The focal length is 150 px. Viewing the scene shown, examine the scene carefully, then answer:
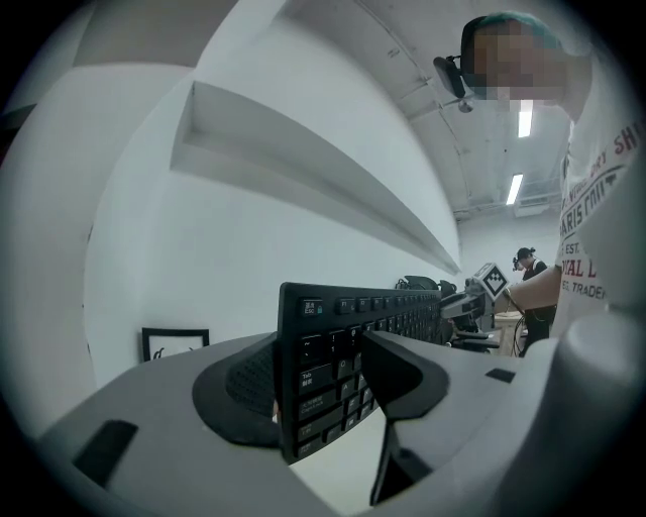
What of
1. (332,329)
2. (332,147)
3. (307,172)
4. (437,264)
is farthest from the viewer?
(437,264)

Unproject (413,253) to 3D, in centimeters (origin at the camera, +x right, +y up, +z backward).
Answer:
(72.7, 3.2, -114.2)

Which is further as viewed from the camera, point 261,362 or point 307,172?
point 307,172

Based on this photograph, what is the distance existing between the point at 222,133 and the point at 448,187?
12.074ft

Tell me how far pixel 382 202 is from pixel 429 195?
0.882 meters

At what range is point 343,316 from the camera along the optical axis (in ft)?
0.345

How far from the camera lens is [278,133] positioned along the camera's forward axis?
1.128 ft

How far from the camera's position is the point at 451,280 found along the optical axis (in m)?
2.869

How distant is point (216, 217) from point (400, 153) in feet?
3.356

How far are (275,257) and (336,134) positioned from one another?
42.4cm

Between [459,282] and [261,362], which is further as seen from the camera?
[459,282]

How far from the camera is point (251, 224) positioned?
38.8 cm

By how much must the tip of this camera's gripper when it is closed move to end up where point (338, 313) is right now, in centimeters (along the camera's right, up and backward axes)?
(0.2, 1.4, 0.7)

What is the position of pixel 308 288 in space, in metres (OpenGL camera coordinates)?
(-0.010, -0.020, -0.096)

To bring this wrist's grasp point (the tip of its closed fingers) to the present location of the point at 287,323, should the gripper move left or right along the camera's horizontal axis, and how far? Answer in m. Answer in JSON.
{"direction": "left", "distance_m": 0.030}

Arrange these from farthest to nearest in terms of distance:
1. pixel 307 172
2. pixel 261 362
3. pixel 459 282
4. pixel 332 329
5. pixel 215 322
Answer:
pixel 459 282, pixel 307 172, pixel 215 322, pixel 332 329, pixel 261 362

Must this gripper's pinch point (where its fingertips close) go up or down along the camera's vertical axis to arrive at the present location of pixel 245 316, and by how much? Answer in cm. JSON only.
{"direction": "down", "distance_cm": 9.7}

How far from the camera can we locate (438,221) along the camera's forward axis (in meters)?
1.301

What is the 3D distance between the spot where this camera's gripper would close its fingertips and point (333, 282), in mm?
446

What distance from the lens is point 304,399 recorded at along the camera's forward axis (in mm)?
81

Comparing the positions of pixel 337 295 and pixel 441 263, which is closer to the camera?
pixel 337 295

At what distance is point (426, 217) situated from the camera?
0.955 metres

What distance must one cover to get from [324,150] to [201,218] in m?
0.391

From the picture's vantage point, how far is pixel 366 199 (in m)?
0.678

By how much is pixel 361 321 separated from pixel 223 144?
54.3 cm

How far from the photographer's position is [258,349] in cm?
7.1

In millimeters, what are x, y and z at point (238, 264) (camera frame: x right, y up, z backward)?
(-217, -16, -358)
